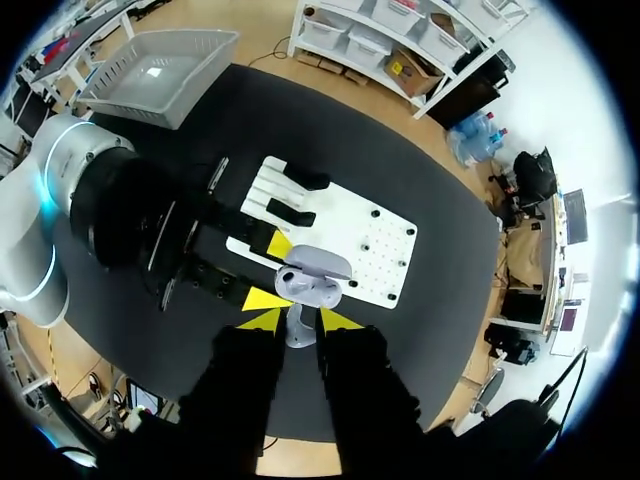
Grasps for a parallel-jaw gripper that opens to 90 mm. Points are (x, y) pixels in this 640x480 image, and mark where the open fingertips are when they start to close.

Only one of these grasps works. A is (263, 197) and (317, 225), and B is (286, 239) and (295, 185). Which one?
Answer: A

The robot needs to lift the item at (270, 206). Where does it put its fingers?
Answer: [[264, 202], [312, 229]]

